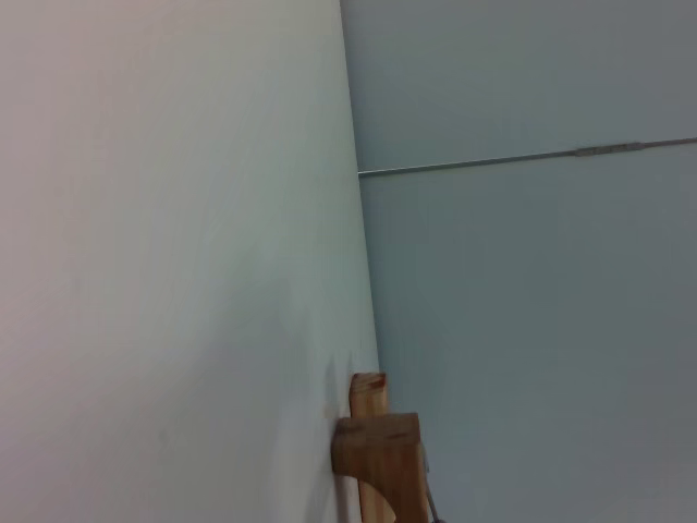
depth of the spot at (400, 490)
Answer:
From the viewpoint of this photo, the spot at (400, 490) is 21.0 cm away.
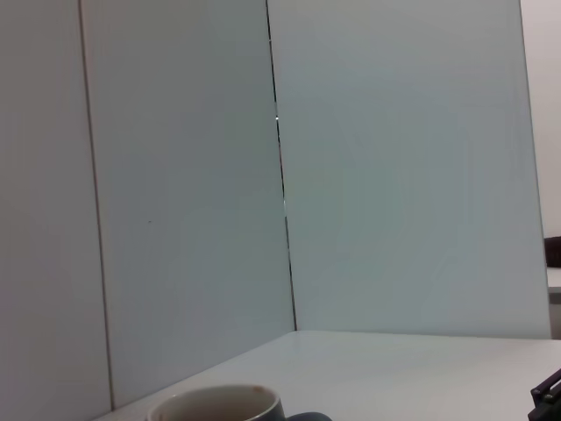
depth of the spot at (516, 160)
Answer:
From the viewpoint of this photo, the spot at (516, 160) is 71.1 cm away.
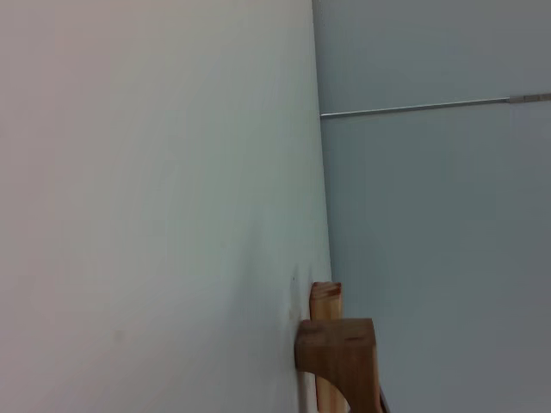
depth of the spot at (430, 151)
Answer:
From the viewpoint of this photo, the spot at (430, 151) is 47.8 cm away.
